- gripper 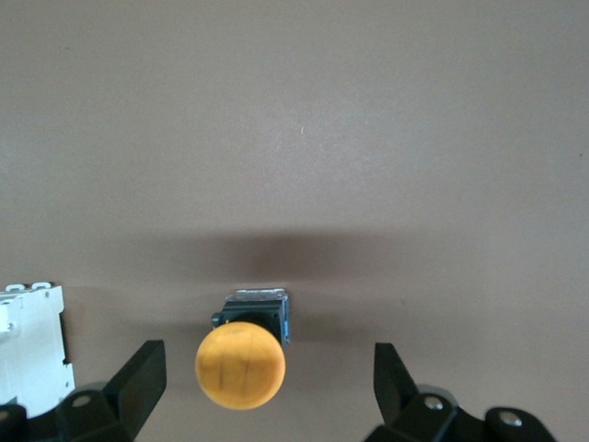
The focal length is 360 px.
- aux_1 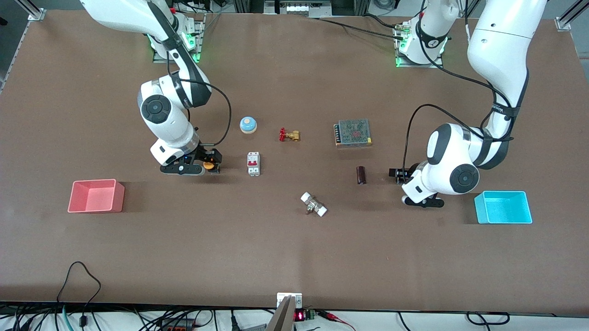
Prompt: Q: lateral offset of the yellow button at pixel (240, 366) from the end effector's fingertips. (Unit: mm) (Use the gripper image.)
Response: 13 millimetres left.

